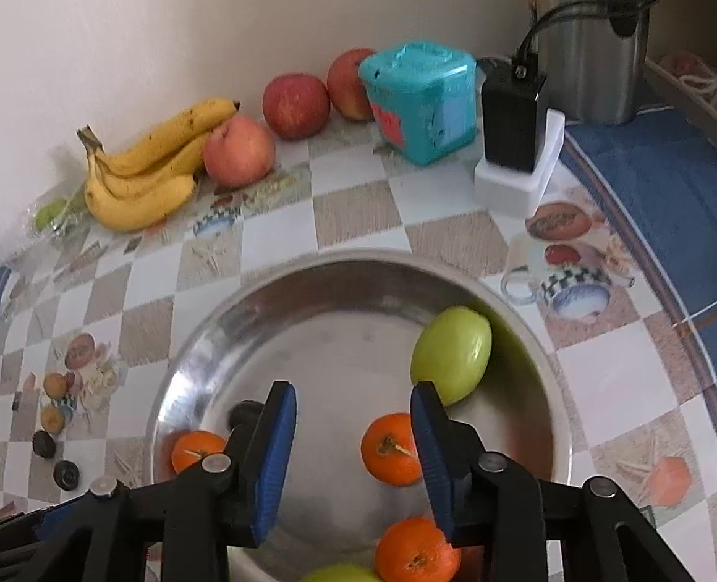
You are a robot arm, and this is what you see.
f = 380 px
is point (209, 107) further away than 7 in from cam
yes
is point (576, 219) further away than 20 in from cam
no
is point (117, 141) further away than 30 in from cam
no
is point (359, 514) further away than 5 in from cam
yes
is point (368, 510) further away than 2.8 in from cam
yes
is point (392, 19) further away than 9.3 in from cam
yes
Estimate, in the real 3D scene, the distance from point (253, 301) to point (209, 107). Answer in inches.
approx 10.0 in
